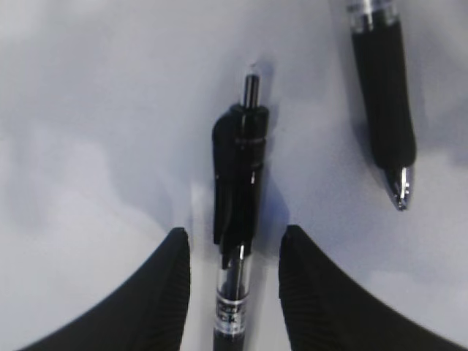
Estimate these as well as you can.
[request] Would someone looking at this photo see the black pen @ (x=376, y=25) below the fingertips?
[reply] no
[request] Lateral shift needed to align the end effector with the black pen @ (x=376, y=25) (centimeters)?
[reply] right: 3.5 centimeters
